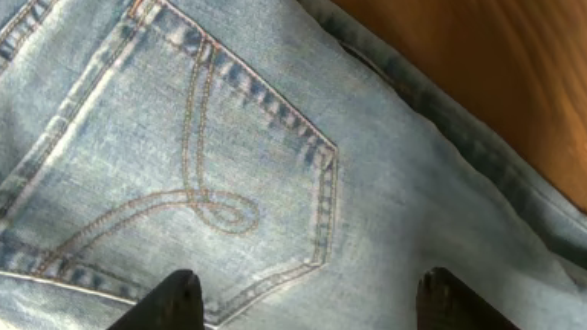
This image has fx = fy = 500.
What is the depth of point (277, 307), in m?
0.257
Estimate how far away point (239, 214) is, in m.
0.238
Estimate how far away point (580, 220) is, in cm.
30.2
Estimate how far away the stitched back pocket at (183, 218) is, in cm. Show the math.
True size ~ 13.5 cm
Endpoints: (49, 122), (279, 286)
Size in the image = sqrt((279 - 49)**2 + (286 - 122)**2) = 282 px
Depth = focal length * true size / size in the image = 500 * 13.5 / 282 = 23.9 cm
